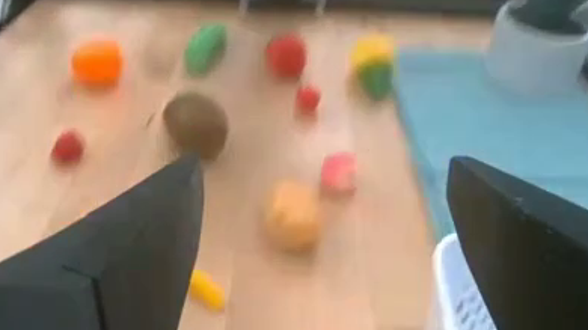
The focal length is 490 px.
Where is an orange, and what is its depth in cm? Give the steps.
Pixel: (97, 56)
Edges: (71, 62), (122, 62)
Size in pixels = 122 - 71 = 51 px
Physical size ≈ 5.0 cm
Distance from the camera = focal length * physical size / size in pixels = 490 * 5.0 / 51 = 48.0 cm
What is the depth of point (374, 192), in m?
0.407
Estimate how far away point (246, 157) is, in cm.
43.5
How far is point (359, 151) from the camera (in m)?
0.449
